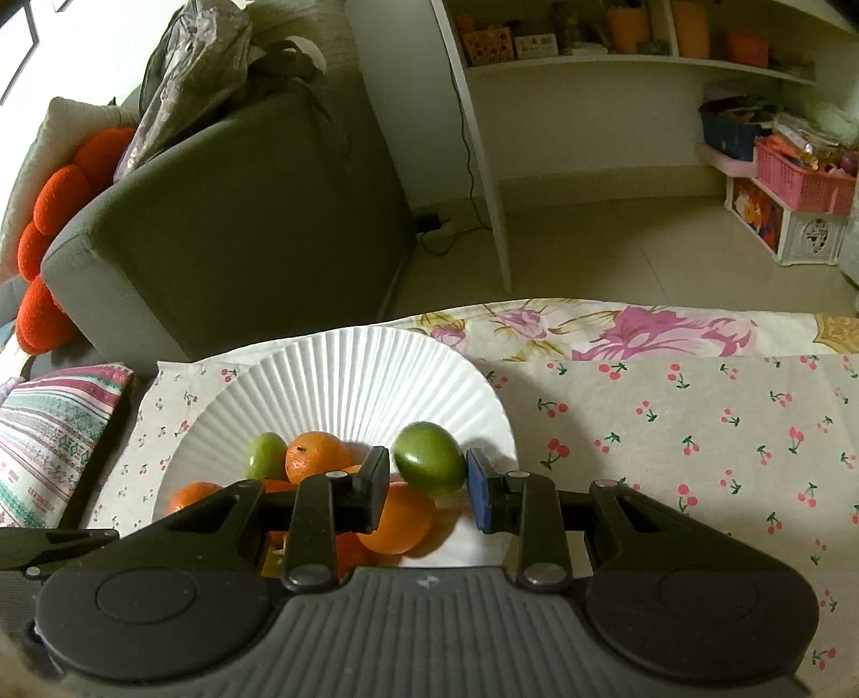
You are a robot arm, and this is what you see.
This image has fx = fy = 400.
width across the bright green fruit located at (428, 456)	2.2cm
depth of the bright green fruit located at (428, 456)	13.5cm
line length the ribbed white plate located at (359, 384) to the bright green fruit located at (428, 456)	10.9cm
